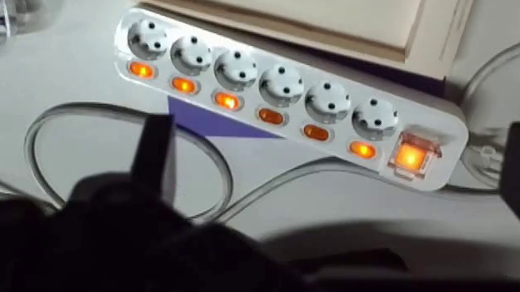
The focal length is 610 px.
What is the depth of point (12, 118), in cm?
65.1
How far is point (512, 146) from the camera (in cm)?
15.8
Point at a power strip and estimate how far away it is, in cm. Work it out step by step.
Pixel: (375, 123)
Opposite edges: (115, 31), (460, 155)
Size in the image = sqrt((460 - 115)**2 + (155 - 31)**2) = 367 px
Physical size ~ 31.4 cm
Distance from the camera = focal length * physical size / size in the image = 610 * 31.4 / 367 = 52.2 cm
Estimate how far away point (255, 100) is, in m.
0.54
